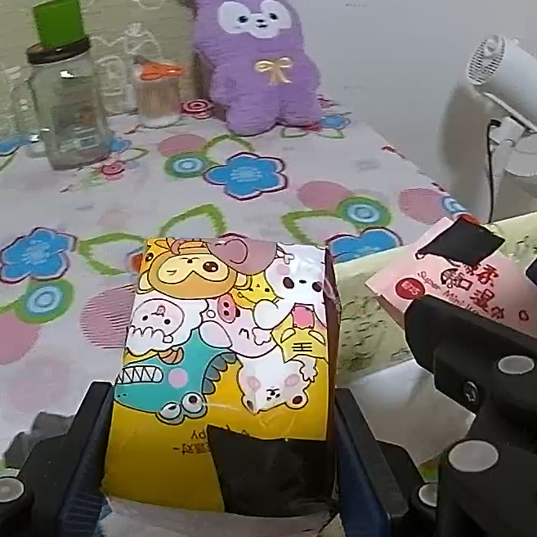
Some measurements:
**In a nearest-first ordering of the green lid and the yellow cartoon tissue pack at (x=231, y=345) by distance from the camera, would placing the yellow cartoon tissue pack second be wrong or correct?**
wrong

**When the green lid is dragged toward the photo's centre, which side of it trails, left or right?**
left

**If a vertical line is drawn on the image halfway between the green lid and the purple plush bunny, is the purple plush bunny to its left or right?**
right

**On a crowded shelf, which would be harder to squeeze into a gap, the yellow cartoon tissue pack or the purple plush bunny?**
the purple plush bunny

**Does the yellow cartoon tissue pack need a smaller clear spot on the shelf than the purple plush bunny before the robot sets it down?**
yes

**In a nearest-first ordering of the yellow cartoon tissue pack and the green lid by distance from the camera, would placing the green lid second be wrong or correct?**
correct

